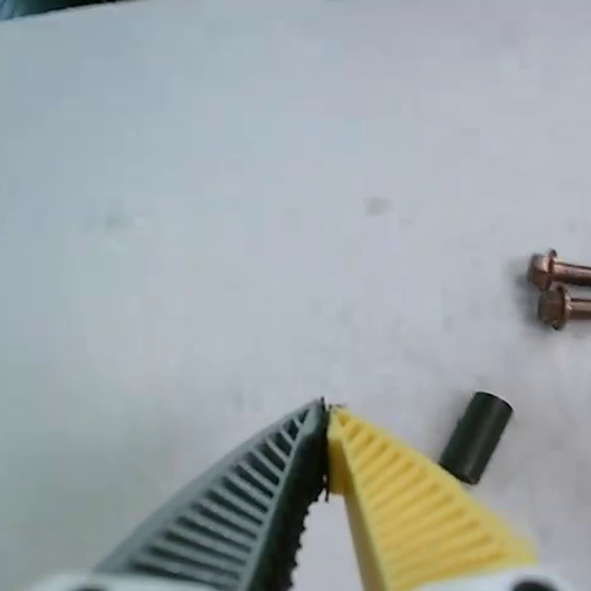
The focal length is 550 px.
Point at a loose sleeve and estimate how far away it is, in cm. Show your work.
Position in the image: (475, 436)
Edges: (456, 427), (495, 447)
Span in the image = sqrt((495 - 456)^2 + (447 - 427)^2) = 44 px
Actual span: about 1.7 cm
Distance = focal length * actual span / span in the image = 550 * 1.7 / 44 = 21.2 cm
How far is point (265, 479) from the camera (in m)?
0.099
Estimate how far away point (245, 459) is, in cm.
10.4
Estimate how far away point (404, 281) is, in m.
0.276
